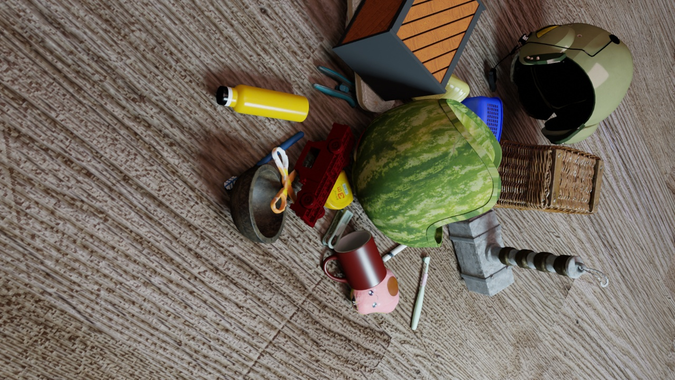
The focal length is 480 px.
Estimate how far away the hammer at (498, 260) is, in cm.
94.1
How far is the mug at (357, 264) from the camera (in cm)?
87.5
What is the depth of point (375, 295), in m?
0.889
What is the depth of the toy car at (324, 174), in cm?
80.3
